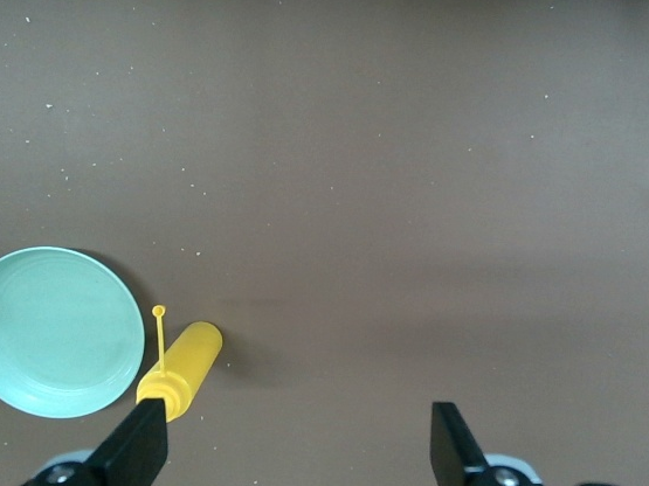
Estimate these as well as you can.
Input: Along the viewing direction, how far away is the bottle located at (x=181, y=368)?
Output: 40.2 centimetres
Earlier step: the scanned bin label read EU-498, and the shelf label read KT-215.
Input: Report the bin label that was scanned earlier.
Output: EU-498
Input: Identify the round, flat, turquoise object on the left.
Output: It is a plate.
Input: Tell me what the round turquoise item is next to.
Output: It is next to a yellow squeeze bottle.
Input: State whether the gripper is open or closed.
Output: The gripper is open.
